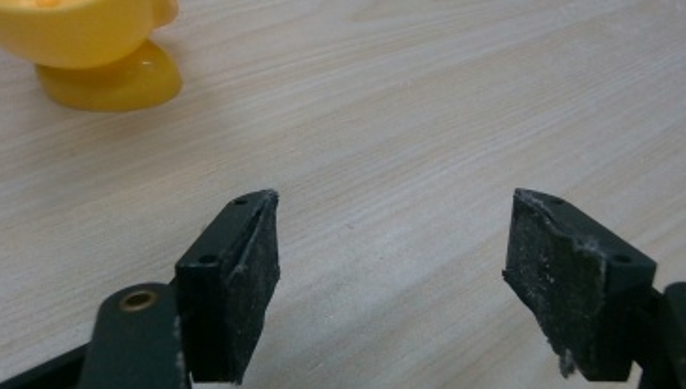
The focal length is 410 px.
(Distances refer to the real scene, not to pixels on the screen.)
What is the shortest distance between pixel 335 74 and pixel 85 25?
0.098 meters

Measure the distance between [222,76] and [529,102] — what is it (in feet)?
0.464

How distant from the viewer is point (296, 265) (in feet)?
0.427

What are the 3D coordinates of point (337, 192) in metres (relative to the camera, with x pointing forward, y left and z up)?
(0.148, 0.002, 0.001)

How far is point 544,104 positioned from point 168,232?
172 millimetres

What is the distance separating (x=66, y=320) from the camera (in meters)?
0.114

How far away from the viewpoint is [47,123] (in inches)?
6.03

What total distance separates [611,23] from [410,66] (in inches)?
5.94

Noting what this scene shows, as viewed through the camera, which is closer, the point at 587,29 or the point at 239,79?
the point at 239,79

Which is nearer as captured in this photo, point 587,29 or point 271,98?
point 271,98

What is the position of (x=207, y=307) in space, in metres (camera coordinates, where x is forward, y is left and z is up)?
(0.067, 0.022, -0.018)

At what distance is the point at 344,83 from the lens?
183 mm

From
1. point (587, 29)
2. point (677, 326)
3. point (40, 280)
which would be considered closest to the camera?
point (677, 326)

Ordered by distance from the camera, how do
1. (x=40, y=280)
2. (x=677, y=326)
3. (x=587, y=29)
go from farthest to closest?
(x=587, y=29) → (x=40, y=280) → (x=677, y=326)

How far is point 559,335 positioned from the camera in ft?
0.253

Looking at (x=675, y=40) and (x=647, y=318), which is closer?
(x=647, y=318)

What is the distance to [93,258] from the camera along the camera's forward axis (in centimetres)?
12.5

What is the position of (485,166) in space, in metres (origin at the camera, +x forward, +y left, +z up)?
(0.164, -0.058, 0.011)

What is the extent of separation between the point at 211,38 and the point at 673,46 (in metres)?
0.268

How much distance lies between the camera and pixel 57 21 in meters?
0.113

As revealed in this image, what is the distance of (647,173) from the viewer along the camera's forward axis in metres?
0.171

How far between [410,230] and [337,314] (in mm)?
40

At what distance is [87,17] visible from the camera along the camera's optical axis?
0.378ft
